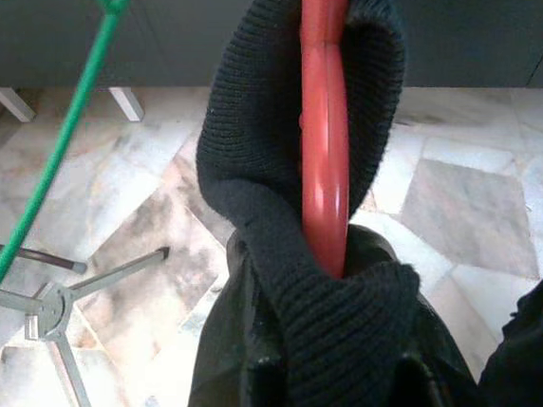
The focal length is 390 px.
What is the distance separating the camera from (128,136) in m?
1.147

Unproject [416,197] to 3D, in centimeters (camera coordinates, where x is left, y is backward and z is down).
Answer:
(-34.2, -90.8, -1.3)

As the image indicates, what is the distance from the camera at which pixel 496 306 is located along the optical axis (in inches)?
30.06

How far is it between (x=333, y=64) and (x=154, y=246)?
927 mm

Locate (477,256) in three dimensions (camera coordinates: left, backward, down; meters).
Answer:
(-0.440, -0.817, 0.114)

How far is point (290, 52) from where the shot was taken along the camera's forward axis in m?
0.083

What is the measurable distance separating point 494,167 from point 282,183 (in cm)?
98.8

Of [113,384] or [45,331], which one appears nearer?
[45,331]

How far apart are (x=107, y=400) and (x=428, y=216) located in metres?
0.789

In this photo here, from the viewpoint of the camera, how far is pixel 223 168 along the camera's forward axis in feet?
0.312

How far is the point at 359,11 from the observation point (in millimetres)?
67

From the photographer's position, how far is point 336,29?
7.0cm

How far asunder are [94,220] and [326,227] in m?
1.046

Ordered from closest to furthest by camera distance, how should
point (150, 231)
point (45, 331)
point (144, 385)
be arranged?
point (45, 331) < point (144, 385) < point (150, 231)

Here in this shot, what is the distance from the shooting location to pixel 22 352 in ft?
2.783

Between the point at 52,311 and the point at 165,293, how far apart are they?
1.055 ft

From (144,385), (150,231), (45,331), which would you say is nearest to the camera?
(45,331)

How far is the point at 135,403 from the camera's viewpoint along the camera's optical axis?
764 millimetres

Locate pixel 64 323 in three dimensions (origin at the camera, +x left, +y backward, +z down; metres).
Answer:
(0.322, -0.594, 0.186)

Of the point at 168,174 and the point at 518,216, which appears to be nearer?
the point at 518,216

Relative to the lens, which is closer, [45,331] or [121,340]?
[45,331]

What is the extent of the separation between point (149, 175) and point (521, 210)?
92.4 centimetres

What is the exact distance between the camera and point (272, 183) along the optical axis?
0.307 feet
